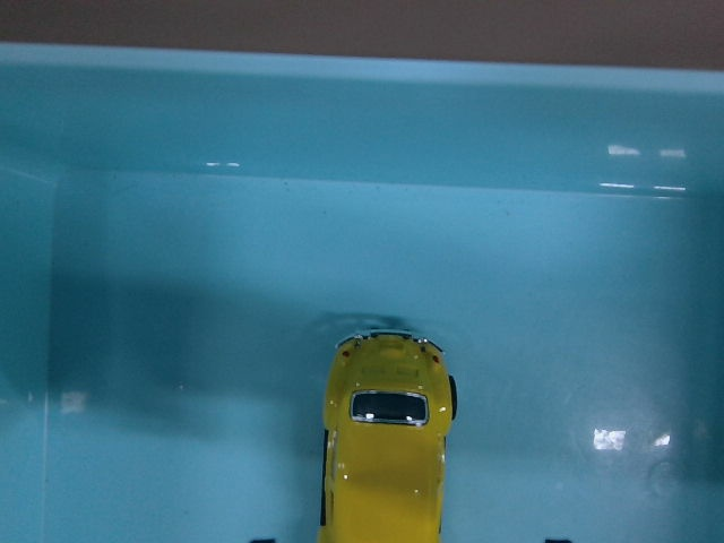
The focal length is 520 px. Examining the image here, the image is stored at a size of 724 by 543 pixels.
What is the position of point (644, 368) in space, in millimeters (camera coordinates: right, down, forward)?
(108, 38, 199)

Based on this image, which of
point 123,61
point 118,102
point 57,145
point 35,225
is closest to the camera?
point 123,61

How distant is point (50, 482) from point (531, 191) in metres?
0.226

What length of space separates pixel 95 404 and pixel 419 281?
0.458 ft

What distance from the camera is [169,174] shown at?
0.684 feet

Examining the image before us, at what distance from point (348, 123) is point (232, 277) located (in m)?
0.088

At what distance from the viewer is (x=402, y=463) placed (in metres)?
0.158

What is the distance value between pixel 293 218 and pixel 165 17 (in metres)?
0.097

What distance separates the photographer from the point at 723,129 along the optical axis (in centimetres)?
13.5

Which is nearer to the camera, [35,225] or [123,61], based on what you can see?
[123,61]

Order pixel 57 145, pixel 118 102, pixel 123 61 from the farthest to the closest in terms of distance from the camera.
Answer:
pixel 57 145 → pixel 118 102 → pixel 123 61

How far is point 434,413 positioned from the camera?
0.161 meters

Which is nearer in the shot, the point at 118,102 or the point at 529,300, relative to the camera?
the point at 118,102

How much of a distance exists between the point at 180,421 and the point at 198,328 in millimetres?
38

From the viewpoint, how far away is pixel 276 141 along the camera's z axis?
0.168 m

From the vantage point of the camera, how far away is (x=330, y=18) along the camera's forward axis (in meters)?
0.207

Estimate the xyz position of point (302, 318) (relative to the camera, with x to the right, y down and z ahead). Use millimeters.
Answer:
(-24, 19, 207)

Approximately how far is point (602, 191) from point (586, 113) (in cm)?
7.7

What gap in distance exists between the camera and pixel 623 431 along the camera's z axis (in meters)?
0.200

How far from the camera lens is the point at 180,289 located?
0.208 metres

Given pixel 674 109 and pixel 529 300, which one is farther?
pixel 529 300

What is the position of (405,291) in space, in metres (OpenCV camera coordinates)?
(0.017, 0.008, 0.204)

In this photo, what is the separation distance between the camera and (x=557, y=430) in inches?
7.91
